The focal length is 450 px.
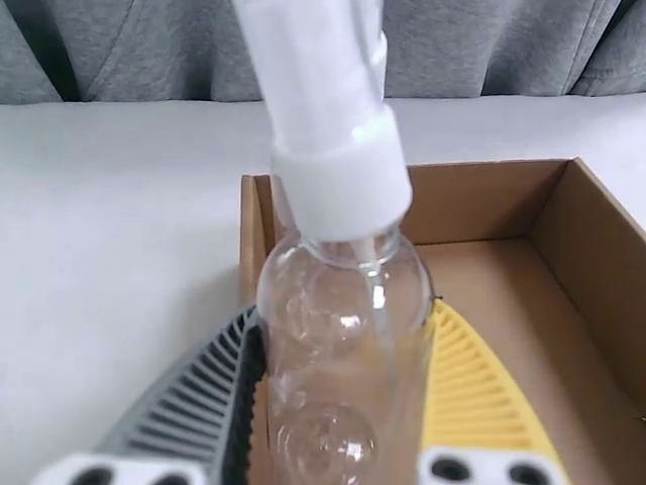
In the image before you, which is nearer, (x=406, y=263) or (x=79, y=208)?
(x=406, y=263)

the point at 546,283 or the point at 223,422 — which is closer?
the point at 223,422

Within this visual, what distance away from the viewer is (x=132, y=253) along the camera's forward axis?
0.269 meters

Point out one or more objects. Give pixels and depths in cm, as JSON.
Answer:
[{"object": "held bottle", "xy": [343, 334], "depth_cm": 10.2}]

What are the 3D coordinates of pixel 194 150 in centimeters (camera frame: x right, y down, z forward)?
(-9.9, -7.2, 34.8)

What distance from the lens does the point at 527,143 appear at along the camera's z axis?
36.6 centimetres

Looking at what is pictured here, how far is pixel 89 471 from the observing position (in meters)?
0.075

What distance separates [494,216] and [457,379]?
0.190 metres

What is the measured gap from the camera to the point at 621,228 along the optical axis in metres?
0.203

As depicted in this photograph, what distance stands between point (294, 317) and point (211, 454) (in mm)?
34

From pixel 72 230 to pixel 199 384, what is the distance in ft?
0.740

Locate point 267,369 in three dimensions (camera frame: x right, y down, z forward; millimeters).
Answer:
(-14, 33, 119)

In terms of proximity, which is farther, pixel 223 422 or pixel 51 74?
pixel 51 74

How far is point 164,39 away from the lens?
35.5 cm

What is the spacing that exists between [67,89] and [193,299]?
0.265m

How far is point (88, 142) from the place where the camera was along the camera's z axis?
34.5 cm

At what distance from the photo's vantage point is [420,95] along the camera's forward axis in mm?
412

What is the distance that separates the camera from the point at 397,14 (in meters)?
0.344
